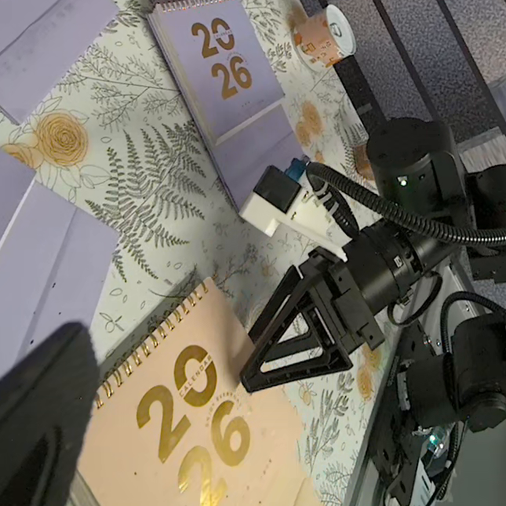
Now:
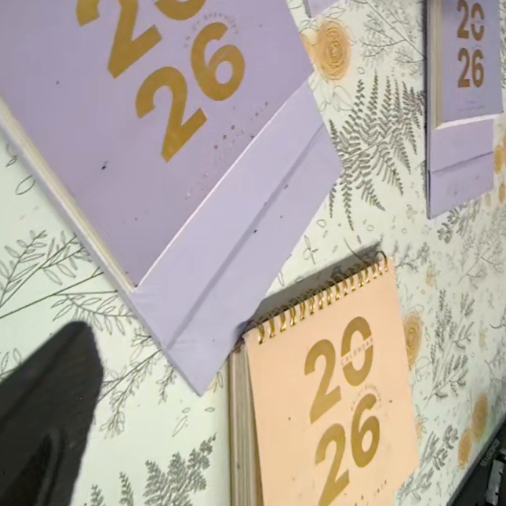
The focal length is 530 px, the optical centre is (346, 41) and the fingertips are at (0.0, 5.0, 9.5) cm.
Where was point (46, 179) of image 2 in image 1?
out of view
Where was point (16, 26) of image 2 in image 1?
out of view
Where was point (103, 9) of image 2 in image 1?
out of view
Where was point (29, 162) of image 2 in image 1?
out of view
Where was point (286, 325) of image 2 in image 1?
[103, 400]
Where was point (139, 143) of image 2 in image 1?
out of view
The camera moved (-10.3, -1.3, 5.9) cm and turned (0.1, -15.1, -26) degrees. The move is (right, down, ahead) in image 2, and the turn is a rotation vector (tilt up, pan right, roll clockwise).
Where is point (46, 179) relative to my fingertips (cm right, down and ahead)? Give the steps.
In image 1: out of view, so can't triangulate
Estimated depth: about 20.3 cm
Right of the camera: about -11.5 cm
Down from the camera: about 5.0 cm
From the fingertips = (right, down, depth) - fingertips = (-11.5, 5.0, 20.3) - (0.0, 5.0, 9.5) = (-11.5, 0.0, 10.8) cm
Between the fingers? no
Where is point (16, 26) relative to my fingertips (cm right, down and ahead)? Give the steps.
In image 1: out of view, so can't triangulate
Estimated depth: about 19.2 cm
Right of the camera = (x - centre x) * depth / focal length = (16 - 346) * 19.2 / 530 = -12.0 cm
Down from the camera = (y - centre y) * depth / focal length = (26 - 41) * 19.2 / 530 = -0.5 cm
From the fingertips = (right, down, depth) - fingertips = (-12.0, -0.5, 19.2) - (0.0, 5.0, 9.5) = (-12.0, -5.5, 9.7) cm
Between the fingers? no
